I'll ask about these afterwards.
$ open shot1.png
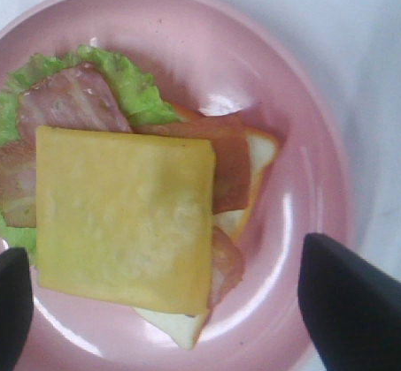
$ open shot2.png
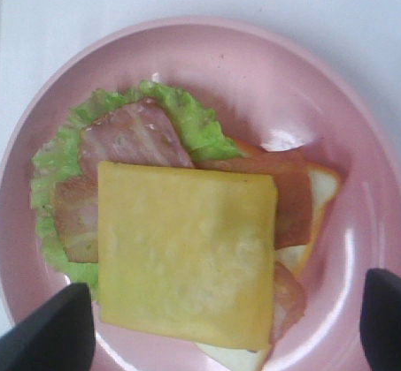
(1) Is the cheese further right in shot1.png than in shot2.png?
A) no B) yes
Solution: A)
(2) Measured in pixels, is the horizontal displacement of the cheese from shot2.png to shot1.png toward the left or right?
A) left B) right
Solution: A)
